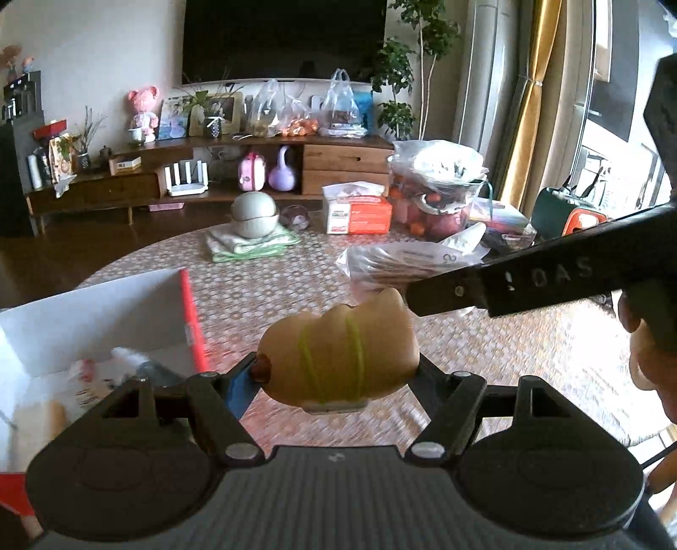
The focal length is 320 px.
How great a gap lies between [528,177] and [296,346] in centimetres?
193.6

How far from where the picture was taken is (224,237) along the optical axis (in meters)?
0.57

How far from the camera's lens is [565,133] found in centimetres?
128.5

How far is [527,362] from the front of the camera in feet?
1.24

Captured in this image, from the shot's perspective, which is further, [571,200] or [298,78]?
[298,78]

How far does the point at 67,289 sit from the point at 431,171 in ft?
5.58

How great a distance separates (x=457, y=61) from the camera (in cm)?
147.1

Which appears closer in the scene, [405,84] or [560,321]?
[560,321]

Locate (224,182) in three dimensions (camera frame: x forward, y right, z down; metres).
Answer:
(1.840, -0.697, -0.623)

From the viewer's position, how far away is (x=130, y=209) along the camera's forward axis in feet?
5.43

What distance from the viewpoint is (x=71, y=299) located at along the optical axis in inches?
10.30

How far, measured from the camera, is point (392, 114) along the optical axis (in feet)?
5.49

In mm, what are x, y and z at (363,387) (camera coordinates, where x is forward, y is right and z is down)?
(113, 10, 39)

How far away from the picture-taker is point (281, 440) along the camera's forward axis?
10.98 inches

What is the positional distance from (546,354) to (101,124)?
2.53 m

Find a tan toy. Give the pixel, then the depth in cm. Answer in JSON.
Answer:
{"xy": [339, 356], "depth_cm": 11.6}

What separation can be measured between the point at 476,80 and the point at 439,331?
1.70 meters

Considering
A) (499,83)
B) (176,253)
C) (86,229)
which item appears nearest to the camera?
(176,253)
